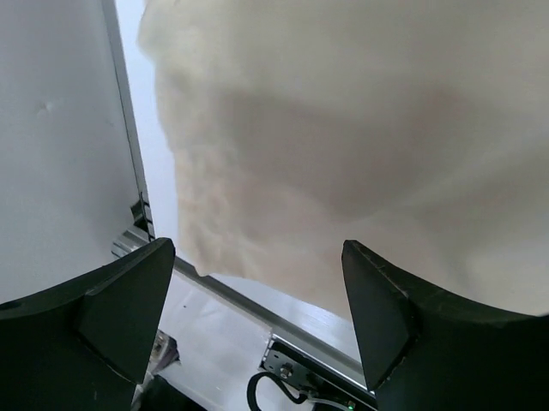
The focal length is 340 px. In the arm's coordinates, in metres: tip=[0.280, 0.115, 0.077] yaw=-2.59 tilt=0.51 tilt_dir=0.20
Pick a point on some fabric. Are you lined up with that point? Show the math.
Fabric: pixel (380, 123)
Where the gripper would land: (315, 167)
Gap right in the image ≈ 0.031 m
Gap up in the image ≈ 0.036 m
Image right, in the arm's axes = (cos(yaw), sin(yaw)) = (cos(-2.59), sin(-2.59)) = (-0.852, -0.524)
Image up, in the arm's axes = (-sin(yaw), cos(yaw)) = (0.524, -0.852)
Move = gap right × image right + gap up × image up = 0.031 × (-0.852, -0.524) + 0.036 × (0.524, -0.852) = (-0.008, -0.047) m
New position = tip + move = (0.280, 0.115) + (-0.008, -0.047) = (0.272, 0.068) m
Length of the move = √((-0.008)² + (-0.047)²) = 0.048 m
Lined up (within 0.02 m)? 0.048 ≥ 0.02, so no
